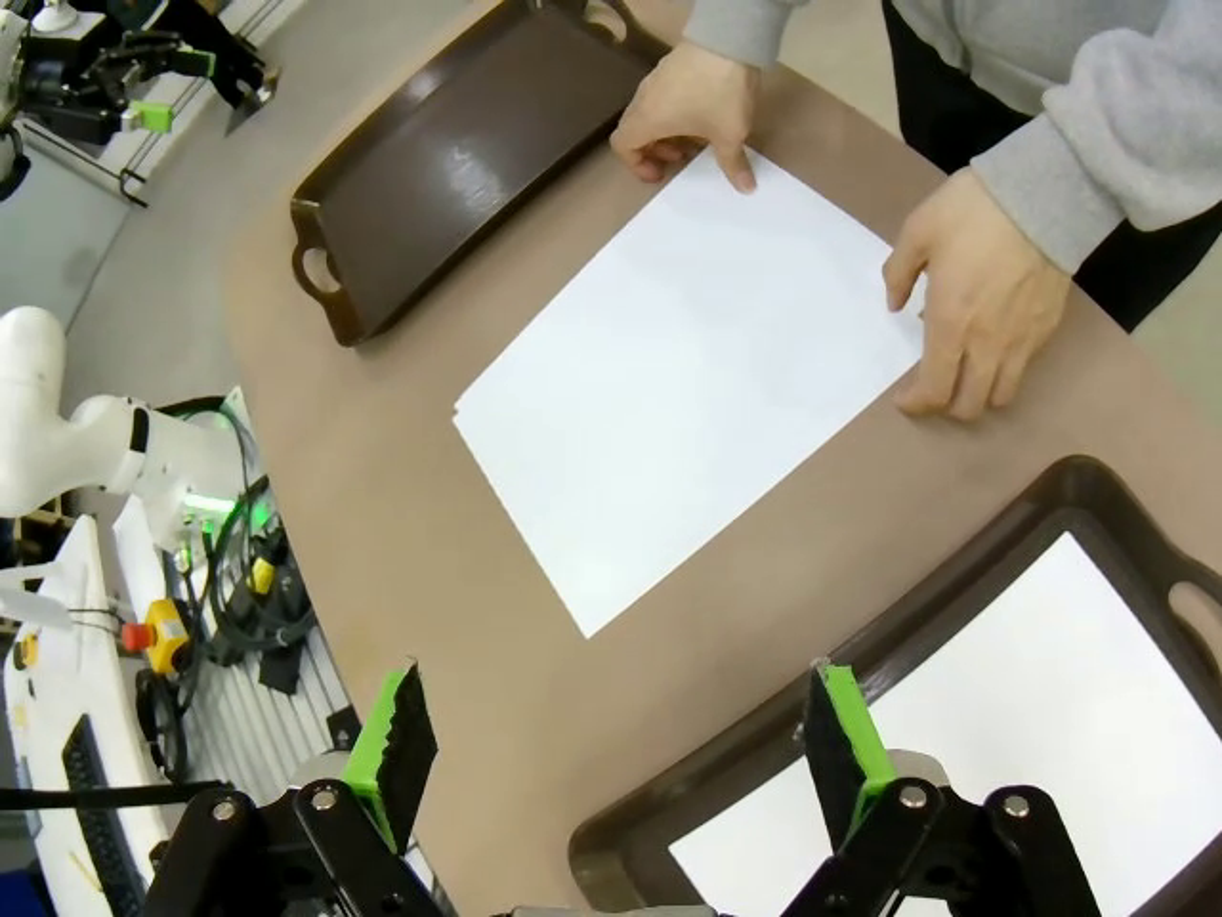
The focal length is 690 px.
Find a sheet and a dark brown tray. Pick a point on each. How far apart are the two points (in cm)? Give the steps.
Sheet: at (728, 333), depth: about 45.0 cm
Dark brown tray: at (625, 870), depth: about 38.1 cm
Gap in the image plane: about 34.7 cm
Depth gap = 45.0 - 38.1 = 6.9 cm
Distance = sqrt(gap in the image plane^2 + depth gap^2) = sqrt(34.7^2 + 6.9^2) = 35.4 cm
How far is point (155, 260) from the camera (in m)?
2.784
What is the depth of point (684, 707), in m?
0.401
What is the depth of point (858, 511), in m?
0.387
